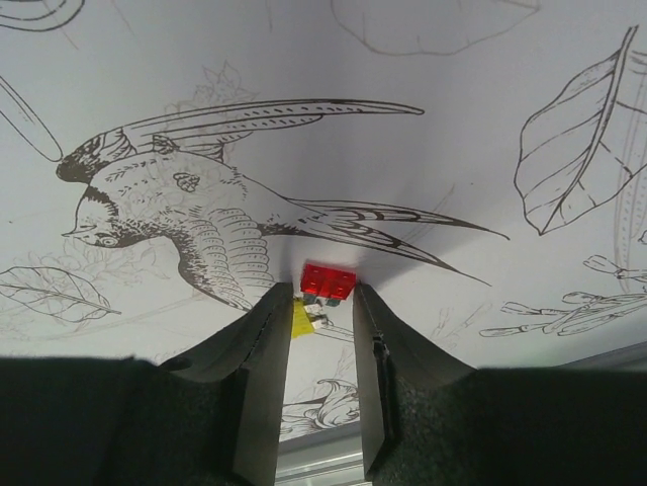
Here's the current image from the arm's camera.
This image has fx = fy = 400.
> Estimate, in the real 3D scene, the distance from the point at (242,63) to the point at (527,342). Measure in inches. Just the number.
6.1
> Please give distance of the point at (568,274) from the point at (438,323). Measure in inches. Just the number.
2.0
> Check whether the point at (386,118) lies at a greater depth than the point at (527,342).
no
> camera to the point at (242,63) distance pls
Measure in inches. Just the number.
3.9
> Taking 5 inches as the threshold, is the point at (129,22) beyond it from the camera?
no
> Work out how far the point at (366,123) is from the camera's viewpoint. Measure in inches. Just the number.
4.2
